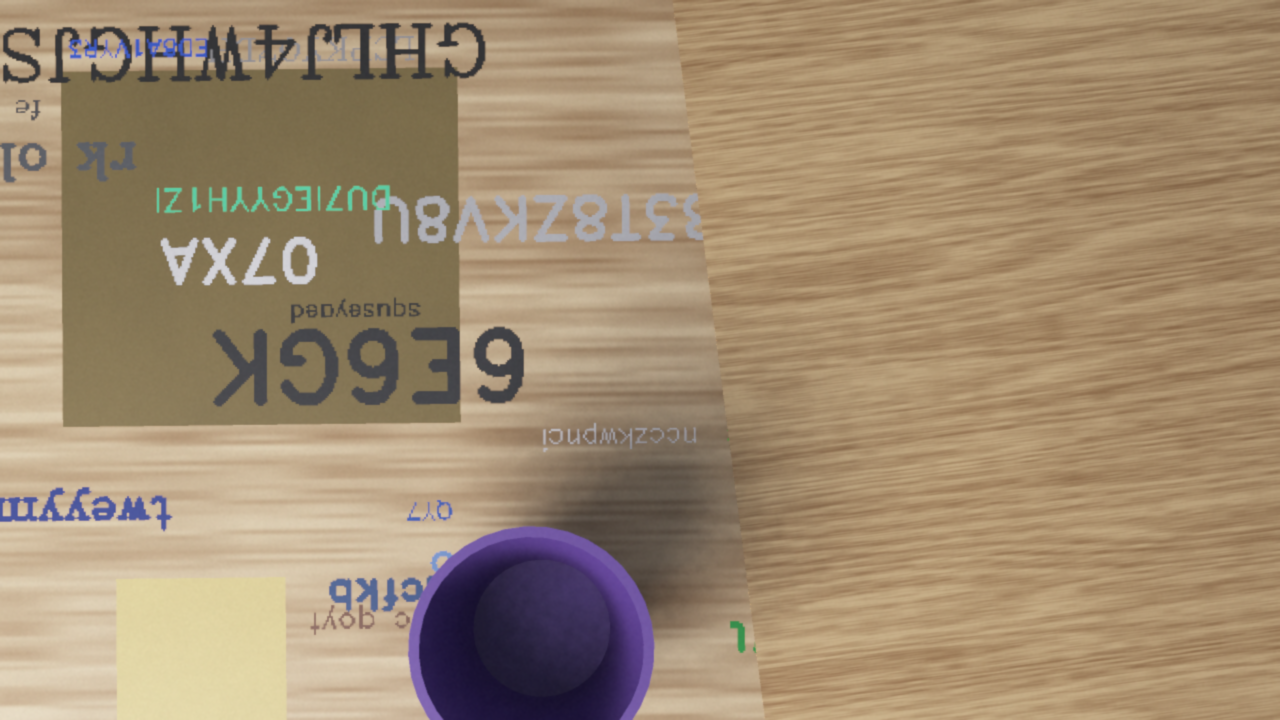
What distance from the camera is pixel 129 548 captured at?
781 mm

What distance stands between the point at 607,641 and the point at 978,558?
0.389 ft

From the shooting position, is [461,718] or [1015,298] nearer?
[461,718]

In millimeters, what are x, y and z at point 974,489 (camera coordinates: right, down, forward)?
(104, 40, 780)

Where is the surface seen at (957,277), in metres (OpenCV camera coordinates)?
(0.099, -0.026, 0.782)

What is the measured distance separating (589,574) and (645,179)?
0.125 meters

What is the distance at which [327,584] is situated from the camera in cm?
78.0

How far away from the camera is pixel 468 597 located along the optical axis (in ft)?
2.481

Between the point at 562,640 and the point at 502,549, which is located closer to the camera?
the point at 502,549

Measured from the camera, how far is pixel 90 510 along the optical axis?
0.781 metres

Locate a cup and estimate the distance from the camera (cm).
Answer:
[531, 632], 77.6 cm

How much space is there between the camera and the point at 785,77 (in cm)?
78.4

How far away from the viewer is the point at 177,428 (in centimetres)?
78.2

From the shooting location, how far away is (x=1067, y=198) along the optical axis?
30.81 inches

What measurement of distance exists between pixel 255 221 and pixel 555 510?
0.131 m

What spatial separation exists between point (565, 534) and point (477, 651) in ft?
0.293

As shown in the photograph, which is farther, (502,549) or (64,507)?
(64,507)

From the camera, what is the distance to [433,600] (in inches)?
27.80
